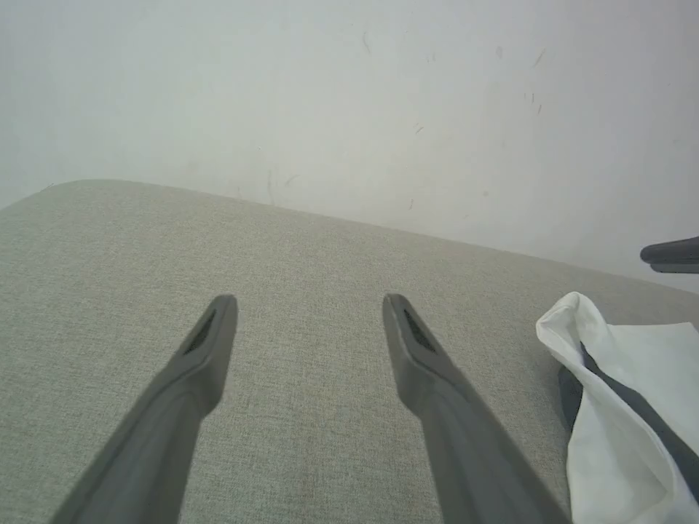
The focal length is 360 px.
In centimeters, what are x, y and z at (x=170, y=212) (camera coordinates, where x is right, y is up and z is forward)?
(-21.8, 6.1, 41.9)

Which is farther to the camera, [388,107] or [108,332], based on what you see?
[388,107]

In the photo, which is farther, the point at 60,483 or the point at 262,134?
the point at 262,134

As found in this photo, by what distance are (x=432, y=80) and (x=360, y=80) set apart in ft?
0.382

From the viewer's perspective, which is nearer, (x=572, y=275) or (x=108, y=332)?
(x=108, y=332)

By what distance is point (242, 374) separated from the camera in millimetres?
240

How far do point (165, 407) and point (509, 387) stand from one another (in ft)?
0.891

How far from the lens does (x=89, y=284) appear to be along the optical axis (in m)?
0.280

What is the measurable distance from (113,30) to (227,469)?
2.145 ft

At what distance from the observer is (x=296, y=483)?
199 mm

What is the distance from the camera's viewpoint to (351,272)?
369 mm

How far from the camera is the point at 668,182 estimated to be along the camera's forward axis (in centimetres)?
67.3

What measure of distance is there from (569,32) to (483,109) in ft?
0.524

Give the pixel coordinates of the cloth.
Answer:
(653,364)

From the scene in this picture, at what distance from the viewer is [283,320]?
0.942 feet

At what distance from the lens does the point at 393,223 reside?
0.701 m

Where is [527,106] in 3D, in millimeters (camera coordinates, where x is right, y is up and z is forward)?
(293, 257, 600)

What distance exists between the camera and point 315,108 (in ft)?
1.937
